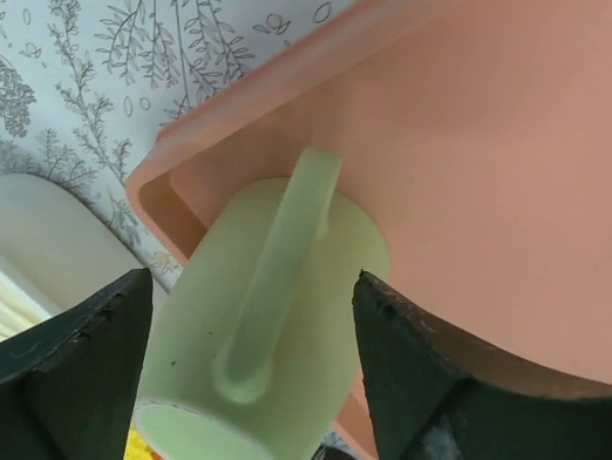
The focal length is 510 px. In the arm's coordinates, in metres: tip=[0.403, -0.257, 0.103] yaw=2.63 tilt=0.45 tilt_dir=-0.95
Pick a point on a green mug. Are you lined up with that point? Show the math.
Green mug: at (250, 370)
Spot straight below the gripper: (250, 275)
Error right in the image: about 0.008 m
Error up in the image: about -0.018 m
Image right, in the arm's axes = (cos(yaw), sin(yaw)) = (cos(2.63), sin(2.63)) = (-0.872, 0.490)
Image up, in the arm's axes = (-sin(yaw), cos(yaw)) = (-0.490, -0.872)
Move = error right * image right + error up * image up = 0.008 * (-0.872, 0.490) + (-0.018) * (-0.490, -0.872) = (0.002, 0.020) m
Target = tip + move = (0.403, -0.257) + (0.002, 0.020) = (0.405, -0.237) m
Length of the move = sqrt(0.002^2 + 0.020^2) = 0.02010 m
Lined up (within 0.02 m)? 0.02010 >= 0.02, so no
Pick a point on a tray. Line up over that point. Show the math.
Tray: at (523, 89)
Spot straight below the gripper: (250, 275)
Error right in the image: about 0.061 m
Error up in the image: about 0.040 m
Image right, in the arm's axes = (cos(yaw), sin(yaw)) = (cos(2.63), sin(2.63)) = (-0.872, 0.490)
Image up, in the arm's axes = (-sin(yaw), cos(yaw)) = (-0.490, -0.872)
Move = error right * image right + error up * image up = 0.061 * (-0.872, 0.490) + 0.040 * (-0.490, -0.872) = (-0.073, -0.005) m
Target = tip + move = (0.403, -0.257) + (-0.073, -0.005) = (0.330, -0.262) m
Length of the move = sqrt((-0.073)^2 + (-0.005)^2) = 0.073 m
Lined up to begin with (within 0.02 m)? 0.073 >= 0.02, so no
